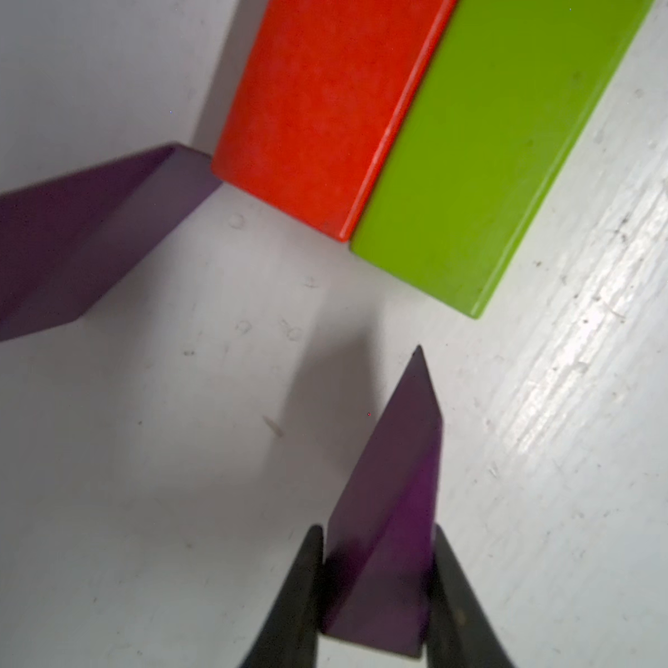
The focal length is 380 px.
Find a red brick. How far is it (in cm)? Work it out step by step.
Location: (327, 116)
Opposite edges: (250, 53), (401, 122)
Apparent span = √((401 − 250)² + (122 − 53)²) = 166 px
Physical span ≈ 2.9 cm
Depth = focal length × physical span / apparent span = 380 × 2.9 / 166 = 6.6 cm
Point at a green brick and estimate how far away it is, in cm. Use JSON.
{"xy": [494, 155], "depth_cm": 6.7}
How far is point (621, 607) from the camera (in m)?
0.12
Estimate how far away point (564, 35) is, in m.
0.06
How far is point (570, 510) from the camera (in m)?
0.12
